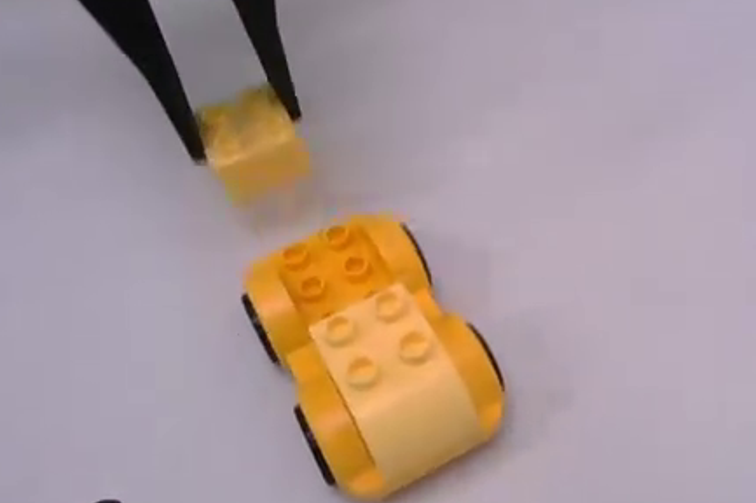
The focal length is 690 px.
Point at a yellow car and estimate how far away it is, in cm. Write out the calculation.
Position in the image: (398, 381)
Edge pixels: (297, 391), (450, 314)
Size in the image = √((450 - 297)² + (391 - 314)²) = 171 px
True size ≈ 5.1 cm
Distance = focal length · true size / size in the image = 690 · 5.1 / 171 = 20.6 cm
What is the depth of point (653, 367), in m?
0.230
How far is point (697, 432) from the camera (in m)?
0.217
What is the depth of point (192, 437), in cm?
22.4
